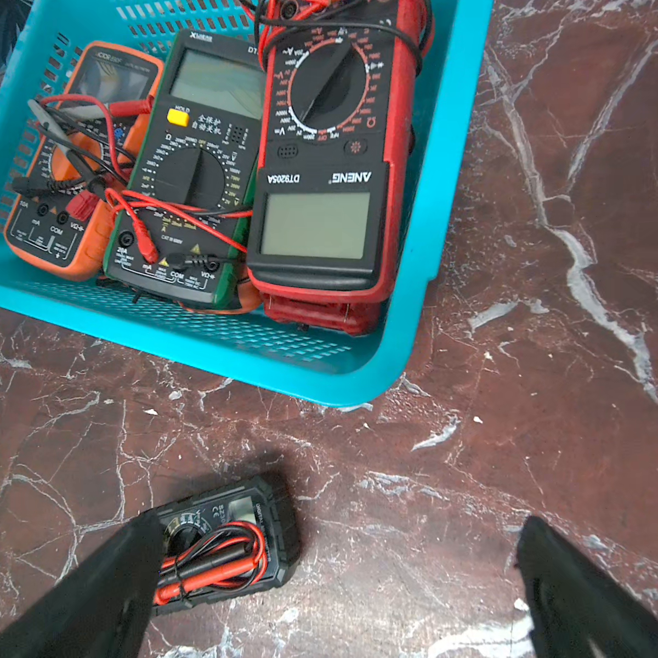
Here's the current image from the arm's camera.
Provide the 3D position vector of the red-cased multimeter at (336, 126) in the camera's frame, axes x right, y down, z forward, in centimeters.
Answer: [0.2, -10.0, 20.1]
